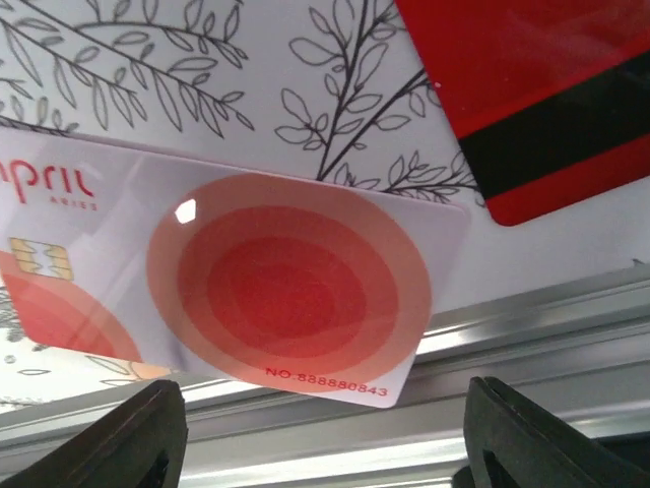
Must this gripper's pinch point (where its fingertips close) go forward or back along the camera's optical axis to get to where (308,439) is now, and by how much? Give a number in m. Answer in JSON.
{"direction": "forward", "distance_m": 0.019}

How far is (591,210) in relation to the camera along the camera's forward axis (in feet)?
0.216

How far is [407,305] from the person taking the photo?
0.080 metres

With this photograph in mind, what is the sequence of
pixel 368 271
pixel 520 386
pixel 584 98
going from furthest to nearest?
pixel 520 386, pixel 368 271, pixel 584 98

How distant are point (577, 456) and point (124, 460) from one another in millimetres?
68

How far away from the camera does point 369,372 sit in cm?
9.3

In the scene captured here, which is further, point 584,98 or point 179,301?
point 179,301

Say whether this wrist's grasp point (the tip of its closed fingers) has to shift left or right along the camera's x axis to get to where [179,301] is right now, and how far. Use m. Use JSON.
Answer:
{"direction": "left", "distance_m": 0.030}

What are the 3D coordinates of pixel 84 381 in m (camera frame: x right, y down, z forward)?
(-0.060, 0.035, 0.108)

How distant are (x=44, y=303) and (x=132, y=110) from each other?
0.053m

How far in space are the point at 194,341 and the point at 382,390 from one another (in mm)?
42

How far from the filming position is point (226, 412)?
4.69 inches

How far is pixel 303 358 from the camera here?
9.3cm

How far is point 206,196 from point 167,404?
0.143ft

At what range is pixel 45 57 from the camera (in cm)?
6.1

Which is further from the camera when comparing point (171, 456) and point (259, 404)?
point (259, 404)

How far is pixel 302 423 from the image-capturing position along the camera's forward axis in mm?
114

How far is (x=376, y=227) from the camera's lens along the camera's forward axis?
0.234 feet

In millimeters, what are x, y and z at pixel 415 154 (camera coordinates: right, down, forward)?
(13, -13, 64)

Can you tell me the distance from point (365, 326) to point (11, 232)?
70mm

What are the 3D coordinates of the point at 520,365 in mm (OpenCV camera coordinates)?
(44, 27, 97)

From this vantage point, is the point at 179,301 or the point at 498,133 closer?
the point at 498,133

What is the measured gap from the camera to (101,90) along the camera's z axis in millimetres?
63

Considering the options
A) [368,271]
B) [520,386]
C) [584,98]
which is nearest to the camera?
[584,98]

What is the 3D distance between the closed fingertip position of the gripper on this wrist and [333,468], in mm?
30

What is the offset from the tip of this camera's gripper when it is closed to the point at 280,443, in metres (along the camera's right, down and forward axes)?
(-0.013, 0.019, 0.021)

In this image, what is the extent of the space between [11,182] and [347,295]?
2.45 inches
